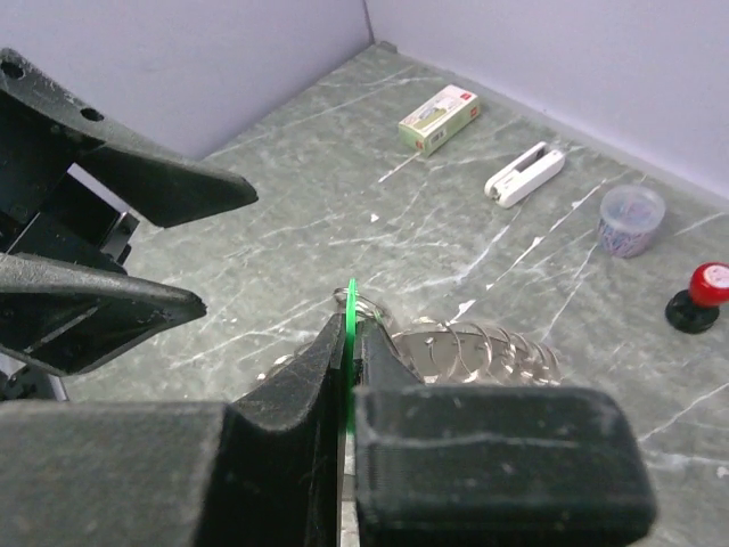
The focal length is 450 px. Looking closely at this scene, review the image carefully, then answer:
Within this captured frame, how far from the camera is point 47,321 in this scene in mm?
178

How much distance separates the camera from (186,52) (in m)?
0.66

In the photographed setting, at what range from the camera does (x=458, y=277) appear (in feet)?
1.71

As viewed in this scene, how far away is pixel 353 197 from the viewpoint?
0.63 meters

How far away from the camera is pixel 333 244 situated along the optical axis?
0.59m

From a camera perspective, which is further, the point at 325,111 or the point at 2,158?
the point at 325,111

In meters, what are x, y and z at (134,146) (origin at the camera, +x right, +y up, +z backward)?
(-0.107, 0.056, -0.199)

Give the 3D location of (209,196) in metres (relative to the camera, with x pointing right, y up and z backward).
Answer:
(-0.080, 0.036, -0.217)

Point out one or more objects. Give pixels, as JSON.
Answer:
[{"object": "bright green key", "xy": [351, 299]}]

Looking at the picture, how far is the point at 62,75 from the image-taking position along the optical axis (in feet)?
1.89

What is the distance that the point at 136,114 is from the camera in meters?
0.66

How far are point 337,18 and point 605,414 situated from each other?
2.916 feet

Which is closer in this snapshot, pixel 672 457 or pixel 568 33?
pixel 672 457

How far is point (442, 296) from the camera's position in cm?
51.3

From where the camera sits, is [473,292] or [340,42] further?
[340,42]

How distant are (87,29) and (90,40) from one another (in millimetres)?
13

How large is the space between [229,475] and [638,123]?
0.65 m

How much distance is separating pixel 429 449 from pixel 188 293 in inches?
6.27
